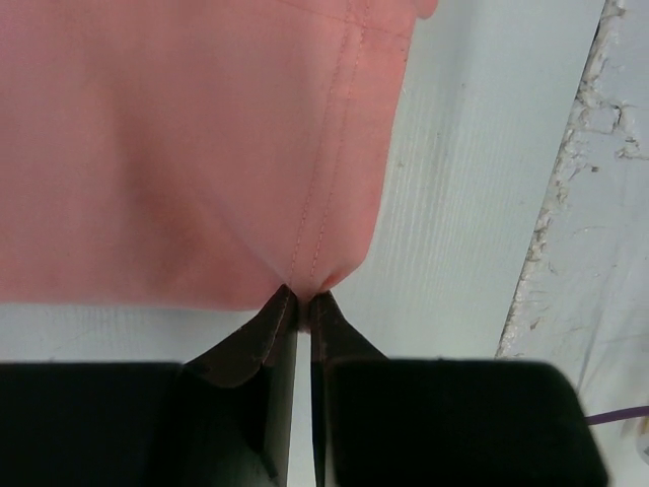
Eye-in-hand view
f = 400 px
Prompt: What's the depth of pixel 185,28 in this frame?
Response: Maybe 136 mm.

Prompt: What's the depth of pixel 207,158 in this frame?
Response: Maybe 152 mm.

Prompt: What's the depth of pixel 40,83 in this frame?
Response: Maybe 129 mm.

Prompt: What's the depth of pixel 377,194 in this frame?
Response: Maybe 187 mm.

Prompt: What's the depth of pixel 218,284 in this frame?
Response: Maybe 169 mm.

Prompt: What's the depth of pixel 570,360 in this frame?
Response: Maybe 308 mm.

